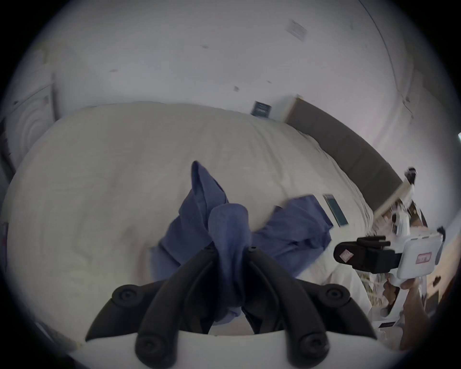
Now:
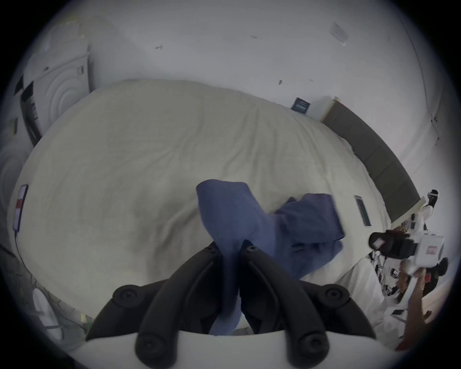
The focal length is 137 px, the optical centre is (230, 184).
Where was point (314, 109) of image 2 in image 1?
[276, 111]
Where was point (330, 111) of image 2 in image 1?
[293, 110]
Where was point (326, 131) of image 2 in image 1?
[289, 131]
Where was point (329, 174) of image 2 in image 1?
[287, 179]
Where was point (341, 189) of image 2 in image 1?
[304, 193]
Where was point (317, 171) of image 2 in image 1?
[270, 178]
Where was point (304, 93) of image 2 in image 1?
[263, 96]
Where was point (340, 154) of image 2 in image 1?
[304, 153]
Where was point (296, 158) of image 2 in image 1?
[243, 168]
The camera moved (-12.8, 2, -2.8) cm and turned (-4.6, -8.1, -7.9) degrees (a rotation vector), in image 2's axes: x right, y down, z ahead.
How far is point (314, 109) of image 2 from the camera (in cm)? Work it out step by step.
In image 1: (276, 111)
Lens distortion: too large to triangulate
Depth: about 108.1 cm
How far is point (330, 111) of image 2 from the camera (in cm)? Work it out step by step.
In image 1: (293, 110)
Lens distortion: too large to triangulate
Depth: about 97.0 cm
